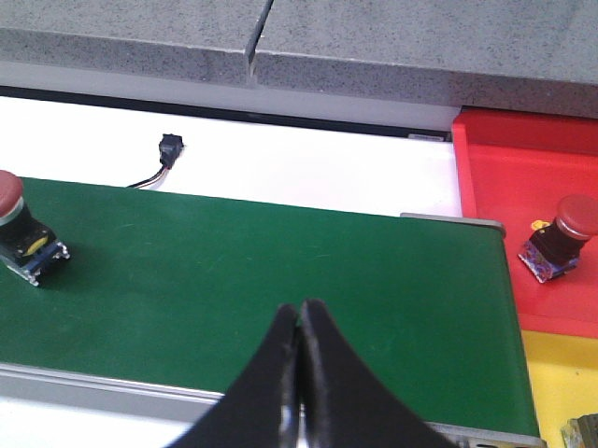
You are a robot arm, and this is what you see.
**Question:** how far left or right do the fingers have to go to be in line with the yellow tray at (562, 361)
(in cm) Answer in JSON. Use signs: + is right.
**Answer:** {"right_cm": 19.5}

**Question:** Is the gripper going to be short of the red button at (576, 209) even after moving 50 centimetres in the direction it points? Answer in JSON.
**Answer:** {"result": false}

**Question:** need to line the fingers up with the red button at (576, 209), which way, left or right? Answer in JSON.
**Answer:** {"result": "right"}

